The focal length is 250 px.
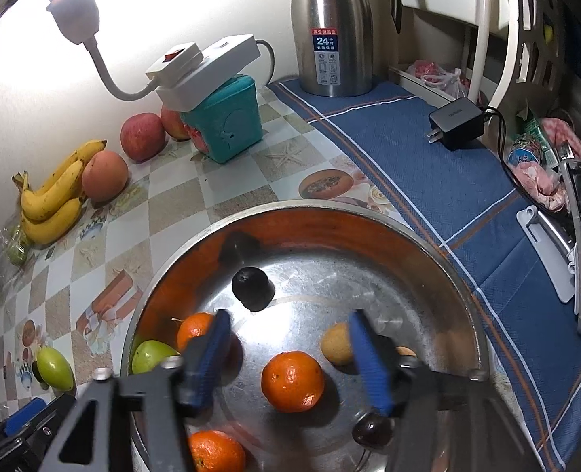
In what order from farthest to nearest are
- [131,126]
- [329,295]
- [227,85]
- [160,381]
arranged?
[131,126] > [227,85] > [329,295] > [160,381]

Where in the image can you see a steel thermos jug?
(331, 34)

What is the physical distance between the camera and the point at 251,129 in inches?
10.64

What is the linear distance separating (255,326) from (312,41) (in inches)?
14.81

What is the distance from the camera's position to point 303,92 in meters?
0.37

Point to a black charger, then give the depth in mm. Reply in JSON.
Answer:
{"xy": [455, 123], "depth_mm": 224}

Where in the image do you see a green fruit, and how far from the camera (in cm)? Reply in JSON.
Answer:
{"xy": [150, 355], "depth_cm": 12.0}

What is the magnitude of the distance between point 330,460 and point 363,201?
0.681 feet

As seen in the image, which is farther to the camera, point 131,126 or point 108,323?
point 131,126

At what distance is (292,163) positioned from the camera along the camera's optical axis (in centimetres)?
25.8

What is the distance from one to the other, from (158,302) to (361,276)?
151mm

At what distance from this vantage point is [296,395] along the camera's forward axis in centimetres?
11.2

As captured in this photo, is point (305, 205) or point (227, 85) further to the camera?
point (227, 85)

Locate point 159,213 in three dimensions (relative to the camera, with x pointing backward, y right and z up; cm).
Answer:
(-24.4, -14.3, 2.6)

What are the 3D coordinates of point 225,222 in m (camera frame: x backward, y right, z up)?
(-0.179, -0.048, 0.010)

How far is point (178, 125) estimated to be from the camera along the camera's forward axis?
0.30 meters

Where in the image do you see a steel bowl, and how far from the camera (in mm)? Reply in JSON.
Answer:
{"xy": [430, 264], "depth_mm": 143}

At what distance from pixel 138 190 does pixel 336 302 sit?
0.28 metres

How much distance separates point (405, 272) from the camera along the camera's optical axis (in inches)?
6.24

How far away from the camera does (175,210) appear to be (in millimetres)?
243

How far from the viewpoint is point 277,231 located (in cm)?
18.6

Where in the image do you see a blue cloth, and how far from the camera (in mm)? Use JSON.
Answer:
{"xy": [451, 184], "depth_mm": 219}

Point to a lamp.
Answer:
(78,15)
